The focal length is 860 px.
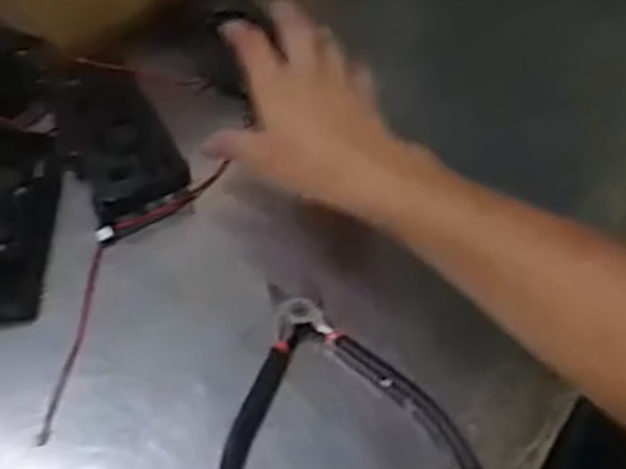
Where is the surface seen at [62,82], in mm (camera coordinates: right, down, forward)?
(-173, -105, 582)

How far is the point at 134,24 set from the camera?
26.09 inches

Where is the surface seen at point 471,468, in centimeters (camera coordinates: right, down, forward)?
(7.9, 11.5, 45.2)

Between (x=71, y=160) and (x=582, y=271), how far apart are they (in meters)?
0.34

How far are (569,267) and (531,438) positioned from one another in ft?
0.41

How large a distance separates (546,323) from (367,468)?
12.0 cm

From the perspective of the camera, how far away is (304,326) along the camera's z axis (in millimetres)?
502

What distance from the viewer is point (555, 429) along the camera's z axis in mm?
474

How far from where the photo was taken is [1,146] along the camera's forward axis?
0.55 meters

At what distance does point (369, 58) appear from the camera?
84.1 centimetres

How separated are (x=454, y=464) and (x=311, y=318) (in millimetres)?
109

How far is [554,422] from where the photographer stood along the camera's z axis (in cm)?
47.8

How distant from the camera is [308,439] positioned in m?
0.47

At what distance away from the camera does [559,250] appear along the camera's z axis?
39.9 centimetres

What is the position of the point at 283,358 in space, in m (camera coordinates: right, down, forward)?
(-0.017, 0.067, 0.483)

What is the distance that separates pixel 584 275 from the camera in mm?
392
